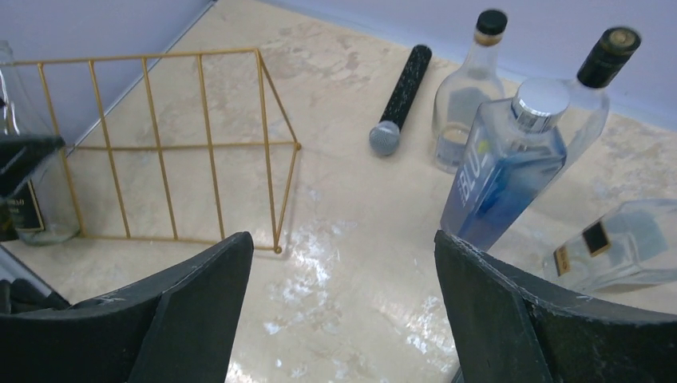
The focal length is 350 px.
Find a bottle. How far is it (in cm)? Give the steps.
Position in the image: (516, 149)
Edge pixels: (466, 147), (553, 176)
Apparent size = sqrt((553 - 466)^2 + (176 - 147)^2) = 92 px
True size: about 7.3 cm
Depth = focal length * true size / apparent size = 350 * 7.3 / 92 = 27.8 cm
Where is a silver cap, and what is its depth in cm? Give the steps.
Position in the image: (541, 97)
Edge pixels: (540, 78), (540, 132)
Apparent size = 132 - 78 = 54 px
True size: about 3.7 cm
Depth = focal length * true size / apparent size = 350 * 3.7 / 54 = 24.0 cm
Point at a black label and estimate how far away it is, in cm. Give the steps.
Position in the image: (24, 209)
Edge pixels: (10, 213), (37, 205)
Apparent size = sqrt((37 - 10)^2 + (213 - 205)^2) = 28 px
True size: about 4.3 cm
Depth = focal length * true size / apparent size = 350 * 4.3 / 28 = 53.8 cm
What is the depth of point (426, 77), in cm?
64.2
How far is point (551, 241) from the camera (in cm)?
49.2
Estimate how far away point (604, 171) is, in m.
0.523
